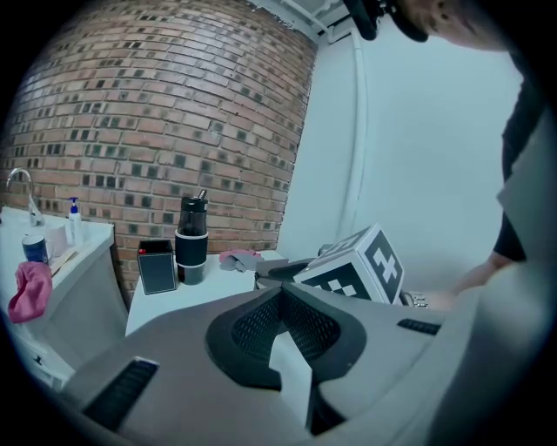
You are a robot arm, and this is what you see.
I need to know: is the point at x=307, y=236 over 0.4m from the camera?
Yep
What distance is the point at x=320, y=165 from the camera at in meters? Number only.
0.580
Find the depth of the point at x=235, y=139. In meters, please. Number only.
0.518
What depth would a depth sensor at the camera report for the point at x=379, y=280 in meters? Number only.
0.076
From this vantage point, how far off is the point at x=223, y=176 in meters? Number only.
0.537
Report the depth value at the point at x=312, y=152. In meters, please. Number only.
0.628
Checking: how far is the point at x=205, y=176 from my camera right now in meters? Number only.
0.495
